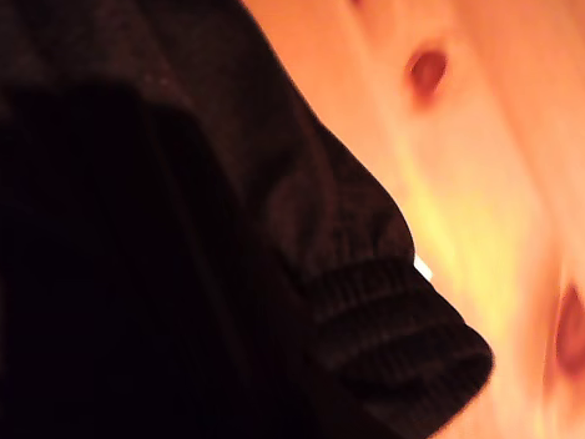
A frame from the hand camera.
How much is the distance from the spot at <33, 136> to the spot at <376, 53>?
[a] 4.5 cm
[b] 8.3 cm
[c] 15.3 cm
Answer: [c]
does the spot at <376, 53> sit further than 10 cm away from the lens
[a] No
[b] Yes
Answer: [b]
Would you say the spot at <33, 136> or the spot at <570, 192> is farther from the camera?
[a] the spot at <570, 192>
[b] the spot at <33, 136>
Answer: [a]
